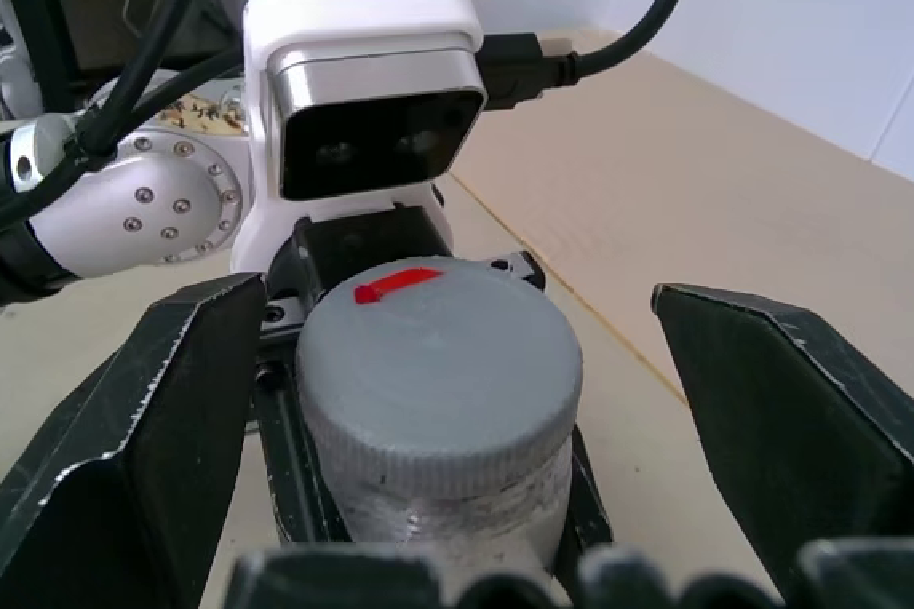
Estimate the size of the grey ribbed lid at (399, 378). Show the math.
Actual size ≈ 4.4 cm
Opposite edges: (299, 378), (580, 378)
Size in the image = 580 − 299 = 281 px
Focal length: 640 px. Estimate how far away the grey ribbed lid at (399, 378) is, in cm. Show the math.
Depth = focal length × actual size / size in the image = 640 × 4.4 / 281 = 10.0 cm
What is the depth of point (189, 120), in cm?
21.0
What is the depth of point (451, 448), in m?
0.087
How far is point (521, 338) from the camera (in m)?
0.104
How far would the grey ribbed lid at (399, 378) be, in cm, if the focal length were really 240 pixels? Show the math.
Depth = focal length × actual size / size in the image = 240 × 4.4 / 281 = 3.8 cm
